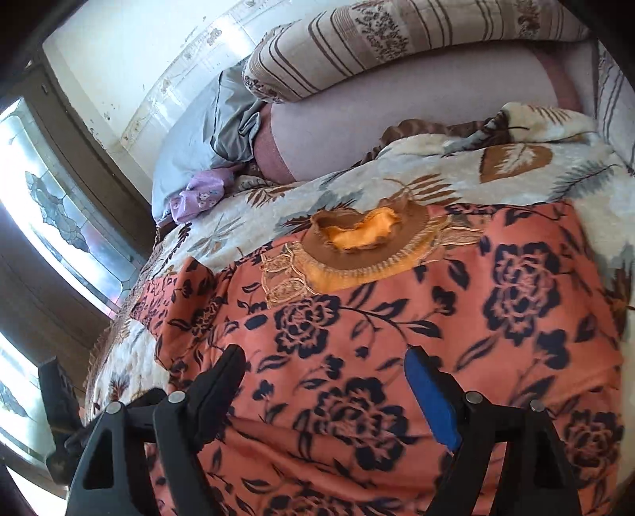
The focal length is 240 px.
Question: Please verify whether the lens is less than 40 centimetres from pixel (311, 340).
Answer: Yep.

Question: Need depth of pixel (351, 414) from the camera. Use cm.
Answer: 15.9

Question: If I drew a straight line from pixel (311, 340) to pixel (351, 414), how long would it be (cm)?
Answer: 7.8

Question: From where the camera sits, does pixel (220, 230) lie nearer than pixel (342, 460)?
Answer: Nope.

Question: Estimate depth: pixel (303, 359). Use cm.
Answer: 20.5

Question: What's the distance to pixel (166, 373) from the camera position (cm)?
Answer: 29.6

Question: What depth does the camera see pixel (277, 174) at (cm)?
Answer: 52.5

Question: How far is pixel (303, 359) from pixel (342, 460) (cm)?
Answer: 9.4

